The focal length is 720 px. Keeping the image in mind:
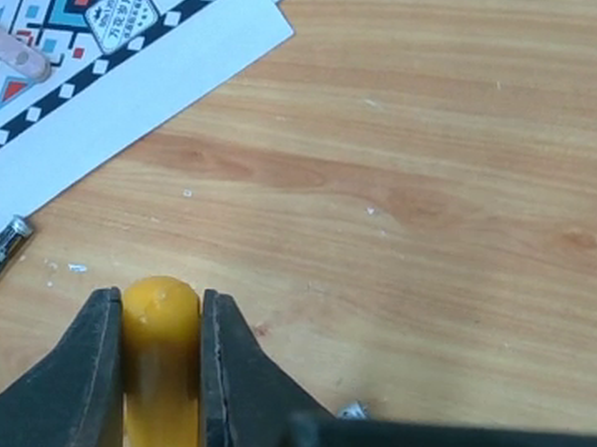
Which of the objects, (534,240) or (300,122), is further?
(300,122)

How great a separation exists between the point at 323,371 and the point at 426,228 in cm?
5.8

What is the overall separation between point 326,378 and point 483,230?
0.227 feet

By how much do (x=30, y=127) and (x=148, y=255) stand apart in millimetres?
85

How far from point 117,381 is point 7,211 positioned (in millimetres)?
205

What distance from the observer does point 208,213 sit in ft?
0.876

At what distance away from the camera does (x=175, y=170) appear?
27.5cm

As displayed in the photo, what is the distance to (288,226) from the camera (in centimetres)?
25.8

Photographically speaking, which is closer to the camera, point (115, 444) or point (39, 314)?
point (115, 444)

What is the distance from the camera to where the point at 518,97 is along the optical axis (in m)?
0.253

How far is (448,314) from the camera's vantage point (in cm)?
23.9

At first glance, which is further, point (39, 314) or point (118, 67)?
point (118, 67)

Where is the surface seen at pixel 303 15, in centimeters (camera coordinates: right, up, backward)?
(0.1, 8.0, -28.0)

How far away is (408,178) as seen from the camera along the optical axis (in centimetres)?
25.4

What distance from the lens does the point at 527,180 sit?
9.64 inches

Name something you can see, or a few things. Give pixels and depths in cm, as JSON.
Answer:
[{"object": "orange screwdriver", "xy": [163, 308], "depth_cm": 12.5}]

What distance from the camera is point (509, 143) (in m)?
0.249

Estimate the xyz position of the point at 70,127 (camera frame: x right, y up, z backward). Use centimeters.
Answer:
(-9.6, 4.1, -29.0)
